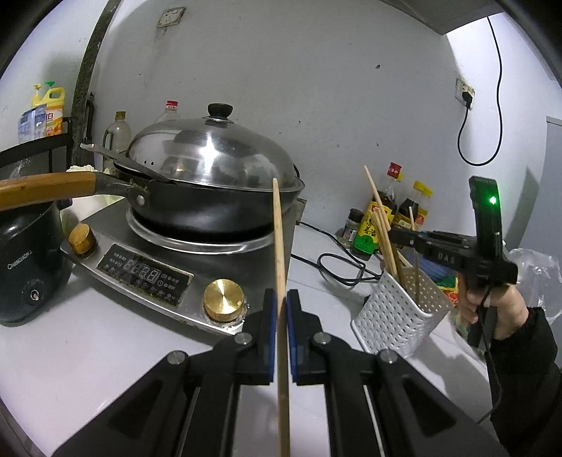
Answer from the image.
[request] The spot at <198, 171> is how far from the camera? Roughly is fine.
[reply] 222 millimeters
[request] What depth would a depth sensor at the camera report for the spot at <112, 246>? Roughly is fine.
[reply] 223 millimeters
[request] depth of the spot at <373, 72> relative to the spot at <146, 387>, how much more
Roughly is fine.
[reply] 378 millimeters
